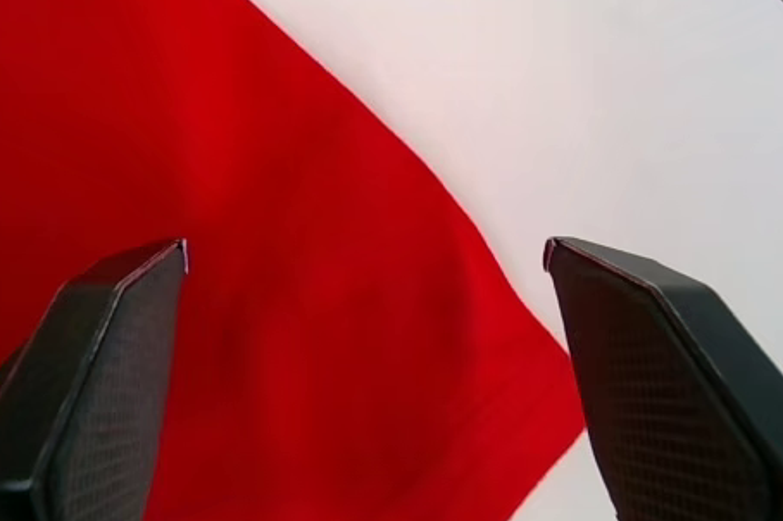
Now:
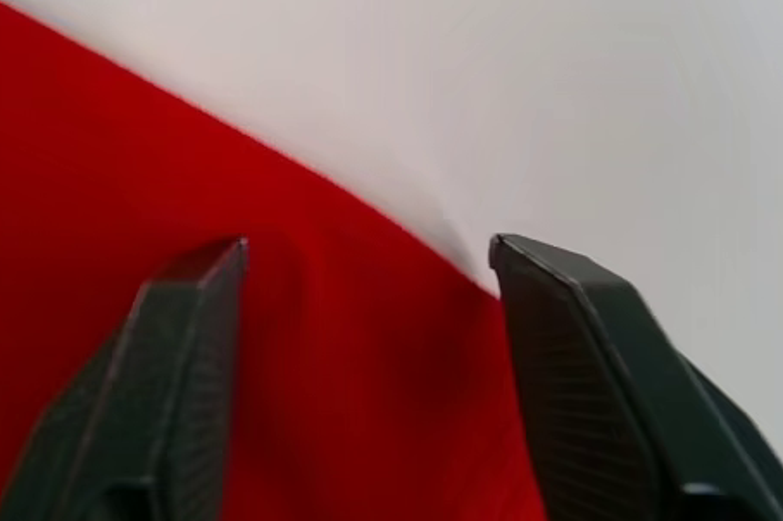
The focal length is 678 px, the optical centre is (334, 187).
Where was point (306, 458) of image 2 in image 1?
[349, 350]
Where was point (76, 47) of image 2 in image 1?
[268, 20]
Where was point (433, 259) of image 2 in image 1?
[480, 249]
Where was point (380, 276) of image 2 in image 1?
[437, 247]
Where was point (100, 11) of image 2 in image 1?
[288, 2]
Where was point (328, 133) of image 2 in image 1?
[425, 139]
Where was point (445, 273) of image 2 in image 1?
[486, 262]
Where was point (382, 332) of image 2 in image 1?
[427, 286]
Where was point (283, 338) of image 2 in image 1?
[355, 265]
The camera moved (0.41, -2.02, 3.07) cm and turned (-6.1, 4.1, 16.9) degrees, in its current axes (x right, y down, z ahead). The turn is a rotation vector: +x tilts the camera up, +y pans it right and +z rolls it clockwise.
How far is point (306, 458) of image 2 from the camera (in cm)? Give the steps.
In image 1: (349, 350)
Lens distortion: small
With the camera's turn undone = (349, 350) rotated by (6.1, -4.1, -16.9) degrees = (337, 272)
Disparity in y = 272 - 458 = -186 px
Pixels from centre = 272 - 187 = 85 px
Depth = (focal length * move down - pixels from centre * move ahead) / disparity = (678 * (-2.02) - 85 * 3.07) / (-186) = (-1369.56 - 260.95) / (-186) = -1630.51 / (-186) = 8.8 cm
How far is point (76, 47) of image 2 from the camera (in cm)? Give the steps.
In image 1: (268, 20)
Lens distortion: small
With the camera's turn undone = (268, 20) rotated by (6.1, -4.1, -16.9) degrees = (158, -25)
Disparity in x = 158 - 76 = 82 px
Pixels from centre = 158 - 334 = -176 px
Depth = (focal length * move right - pixels from centre * move ahead) / disparity = (678 * 0.41 - (-176) * 3.07) / 82 = (277.98 - (-540.32)) / 82 = 818.3 / 82 = 10.0 cm
